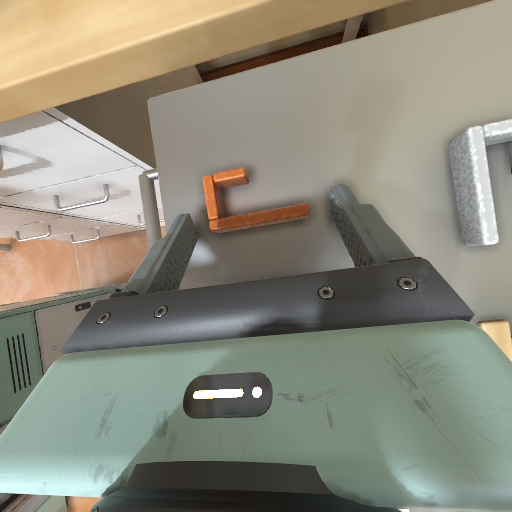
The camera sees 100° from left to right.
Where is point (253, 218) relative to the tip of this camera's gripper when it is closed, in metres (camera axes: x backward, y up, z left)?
(0.005, -0.005, 0.004)

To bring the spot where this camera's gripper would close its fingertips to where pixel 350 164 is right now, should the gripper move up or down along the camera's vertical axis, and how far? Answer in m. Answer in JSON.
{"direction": "up", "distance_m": 0.035}

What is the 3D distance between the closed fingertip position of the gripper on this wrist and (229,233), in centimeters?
3.1

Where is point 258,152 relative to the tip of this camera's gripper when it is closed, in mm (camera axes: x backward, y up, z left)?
(-12, 48, 0)

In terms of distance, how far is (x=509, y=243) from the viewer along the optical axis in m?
0.138

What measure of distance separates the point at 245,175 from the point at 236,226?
0.036 meters

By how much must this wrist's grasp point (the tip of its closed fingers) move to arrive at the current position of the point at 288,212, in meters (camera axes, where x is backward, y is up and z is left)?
(0.009, -0.002, -0.019)

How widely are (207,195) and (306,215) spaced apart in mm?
70

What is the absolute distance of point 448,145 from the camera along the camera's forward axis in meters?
0.141

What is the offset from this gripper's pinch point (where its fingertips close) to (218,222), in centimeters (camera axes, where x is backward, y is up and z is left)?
(0.1, -0.7, 2.8)

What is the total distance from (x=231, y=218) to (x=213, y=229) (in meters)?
0.015

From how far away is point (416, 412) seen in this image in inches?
1.43

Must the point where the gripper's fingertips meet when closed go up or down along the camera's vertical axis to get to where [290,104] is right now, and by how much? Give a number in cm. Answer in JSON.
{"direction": "up", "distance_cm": 8.1}

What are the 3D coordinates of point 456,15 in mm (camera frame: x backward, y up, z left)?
(-140, 157, -131)

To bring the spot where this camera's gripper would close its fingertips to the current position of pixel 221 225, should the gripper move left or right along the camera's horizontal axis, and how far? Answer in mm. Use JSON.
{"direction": "left", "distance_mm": 26}

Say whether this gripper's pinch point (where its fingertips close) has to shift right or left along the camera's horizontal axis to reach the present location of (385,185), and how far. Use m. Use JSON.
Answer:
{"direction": "right", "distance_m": 0.088}

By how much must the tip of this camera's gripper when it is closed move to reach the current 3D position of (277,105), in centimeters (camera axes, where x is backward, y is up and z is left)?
(-0.9, 8.1, -1.4)

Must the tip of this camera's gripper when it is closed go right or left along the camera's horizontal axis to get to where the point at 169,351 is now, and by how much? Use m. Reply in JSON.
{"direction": "left", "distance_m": 0.024}

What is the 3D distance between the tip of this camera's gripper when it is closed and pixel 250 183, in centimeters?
2.9

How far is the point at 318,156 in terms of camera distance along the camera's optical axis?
0.155 meters
